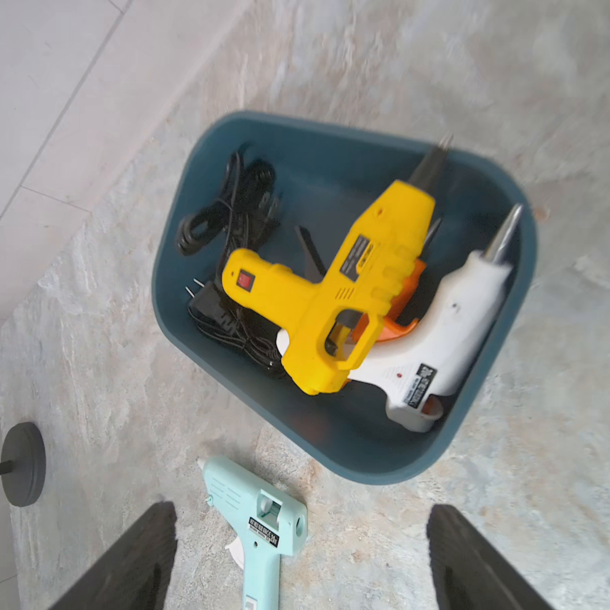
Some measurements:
### Tapping the white glue gun located at (x=418, y=365) on its left edge sends it which way, away from the centre or toward the centre of the image?
a: toward the centre
b: away from the centre
b

### If the arm adds an item to the left end of the row formed by the white glue gun located at (x=418, y=365) and the mint-green hot melt glue gun located at (x=266, y=515), which one does it go next to, the white glue gun located at (x=418, y=365) or the mint-green hot melt glue gun located at (x=266, y=515)?
a: the mint-green hot melt glue gun
b: the white glue gun
a

### Which would a tape measure from the camera show a bigger reading for, the mint-green hot melt glue gun located at (x=266, y=515) or the yellow glue gun located at (x=371, y=268)?
a: the mint-green hot melt glue gun
b: the yellow glue gun
a

### Relative to the mint-green hot melt glue gun located at (x=266, y=515), does the yellow glue gun located at (x=371, y=268) belong to the background or the foreground of the shot?
a: the background
b: the foreground
b

